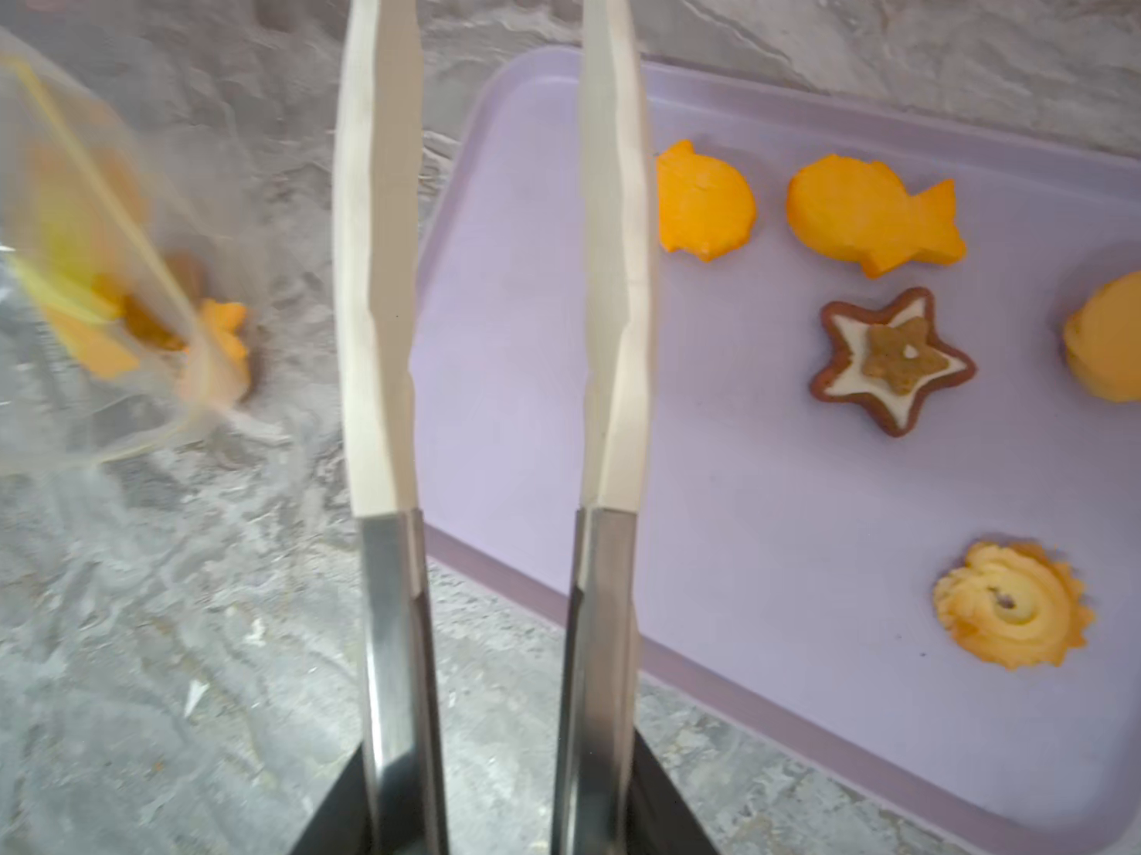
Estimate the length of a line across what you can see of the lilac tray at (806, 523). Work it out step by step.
True size ≈ 23.0 cm
Opposite edges: (856, 785), (991, 132)
Size in the image = √((991 - 856)² + (785 - 132)²) = 667 px
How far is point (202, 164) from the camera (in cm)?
30.3
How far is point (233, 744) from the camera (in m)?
0.269
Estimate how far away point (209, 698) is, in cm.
27.5
